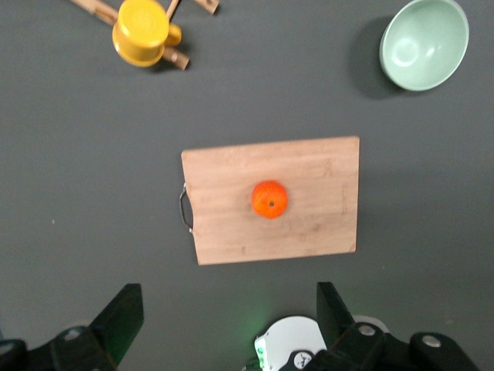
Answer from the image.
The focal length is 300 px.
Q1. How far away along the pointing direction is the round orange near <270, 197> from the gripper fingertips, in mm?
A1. 358 millimeters

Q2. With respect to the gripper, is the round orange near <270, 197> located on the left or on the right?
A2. right

